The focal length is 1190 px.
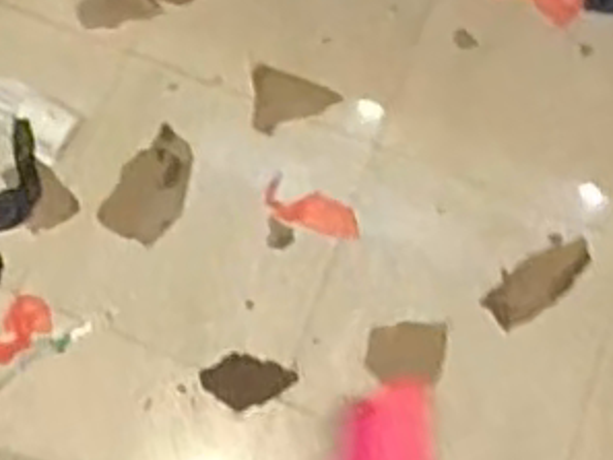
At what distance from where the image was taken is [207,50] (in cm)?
133.4

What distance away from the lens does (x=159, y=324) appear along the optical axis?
50.19 inches

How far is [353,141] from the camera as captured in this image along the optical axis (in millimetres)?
1325

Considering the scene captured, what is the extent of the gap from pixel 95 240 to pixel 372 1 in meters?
0.412

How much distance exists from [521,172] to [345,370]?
0.295 metres

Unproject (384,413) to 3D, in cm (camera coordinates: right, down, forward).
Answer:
(8.0, 19.0, 125.7)

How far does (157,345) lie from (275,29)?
376 millimetres

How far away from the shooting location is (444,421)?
127.3cm

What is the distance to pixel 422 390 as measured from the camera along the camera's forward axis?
4.144 feet

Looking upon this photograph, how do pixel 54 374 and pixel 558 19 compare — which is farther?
pixel 558 19

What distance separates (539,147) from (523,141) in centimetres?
1.9

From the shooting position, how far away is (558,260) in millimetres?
1309

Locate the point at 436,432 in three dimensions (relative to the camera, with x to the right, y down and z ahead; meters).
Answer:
(0.135, 0.210, 1.267)

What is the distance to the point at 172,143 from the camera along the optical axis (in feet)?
4.316

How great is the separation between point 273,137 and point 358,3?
18.3cm

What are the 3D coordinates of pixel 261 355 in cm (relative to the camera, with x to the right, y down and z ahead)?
(-4.9, 13.2, 127.0)

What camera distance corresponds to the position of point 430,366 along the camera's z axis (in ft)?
4.168

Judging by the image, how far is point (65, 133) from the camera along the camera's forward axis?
1.301 metres

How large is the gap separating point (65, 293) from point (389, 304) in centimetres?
34.7
